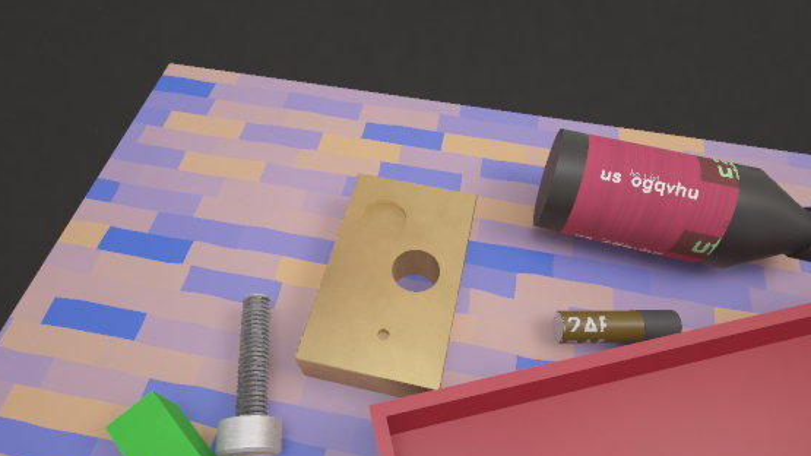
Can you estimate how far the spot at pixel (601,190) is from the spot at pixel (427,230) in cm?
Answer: 9.7 cm.
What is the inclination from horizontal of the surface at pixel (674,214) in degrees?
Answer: 50°.
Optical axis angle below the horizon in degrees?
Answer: 56°.
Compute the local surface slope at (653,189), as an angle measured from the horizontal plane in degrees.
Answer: 30°.
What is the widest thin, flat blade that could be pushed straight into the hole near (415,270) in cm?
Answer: 2.7 cm.
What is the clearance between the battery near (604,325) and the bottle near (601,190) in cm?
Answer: 3.2 cm.
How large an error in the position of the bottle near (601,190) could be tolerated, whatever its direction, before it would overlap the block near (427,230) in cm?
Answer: 3.8 cm.
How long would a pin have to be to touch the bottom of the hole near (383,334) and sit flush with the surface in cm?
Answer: 0.5 cm.
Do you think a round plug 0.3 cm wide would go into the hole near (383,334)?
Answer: Yes.
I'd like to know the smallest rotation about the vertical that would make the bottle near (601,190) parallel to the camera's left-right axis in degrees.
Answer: 15°.
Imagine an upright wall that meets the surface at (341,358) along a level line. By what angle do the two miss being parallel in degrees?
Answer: 90°.
